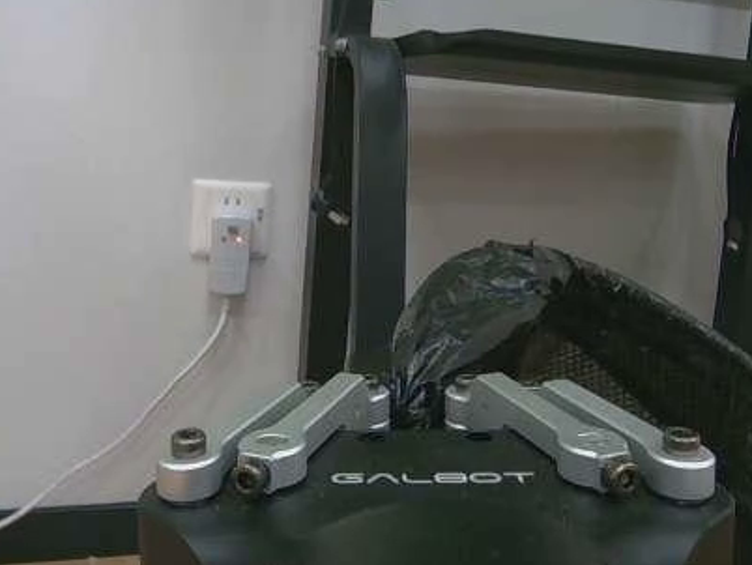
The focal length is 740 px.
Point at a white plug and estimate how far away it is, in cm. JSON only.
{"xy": [229, 229], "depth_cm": 79.9}
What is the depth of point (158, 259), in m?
0.816
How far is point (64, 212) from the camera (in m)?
0.786
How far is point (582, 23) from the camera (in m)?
0.910
